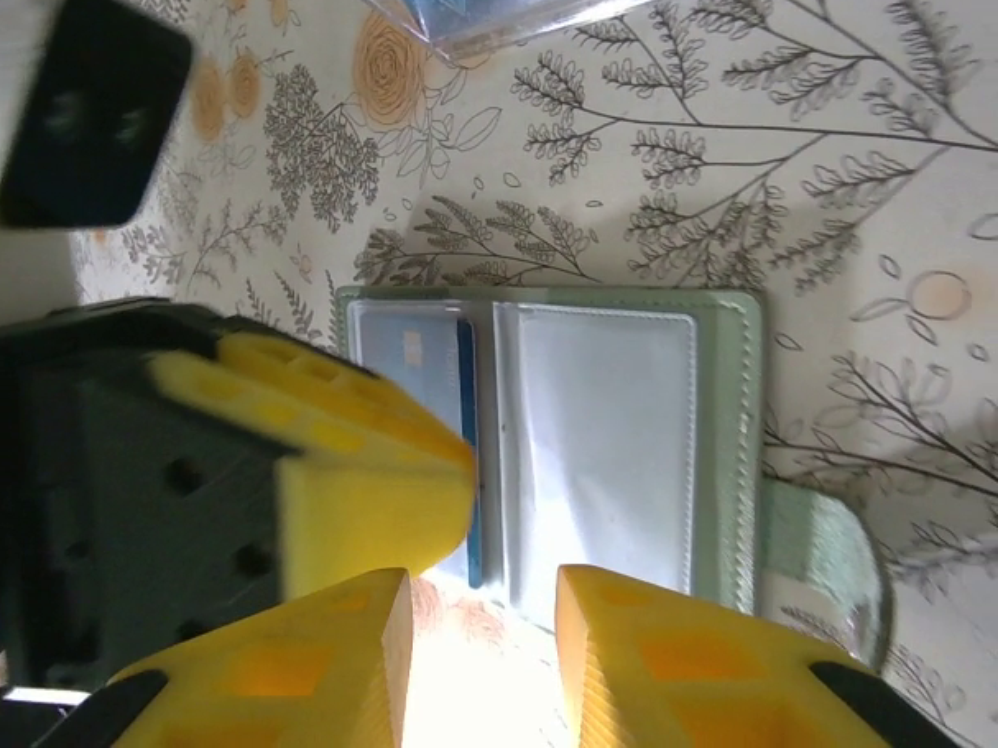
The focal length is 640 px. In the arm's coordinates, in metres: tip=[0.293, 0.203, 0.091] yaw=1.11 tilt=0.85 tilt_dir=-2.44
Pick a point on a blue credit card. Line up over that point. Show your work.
Blue credit card: at (426, 352)
Going straight down, the gripper lands at: (717, 477)
Offset right in the image: about -0.093 m
Offset up in the image: about 0.022 m
Image right, in the arm's axes = (cos(yaw), sin(yaw)) = (cos(1.11), sin(1.11)) = (0.445, 0.896)
Image up, in the arm's axes = (-sin(yaw), cos(yaw)) = (-0.896, 0.445)
Move = offset right * image right + offset up * image up = -0.093 * (0.445, 0.896) + 0.022 * (-0.896, 0.445) = (-0.061, -0.074) m
Goal = tip + move = (0.293, 0.203) + (-0.061, -0.074) = (0.232, 0.129) m
Distance to move = sqrt((-0.061)^2 + (-0.074)^2) = 0.096 m
Lined up before moving (within 0.02 m)? 0.096 >= 0.02, so no
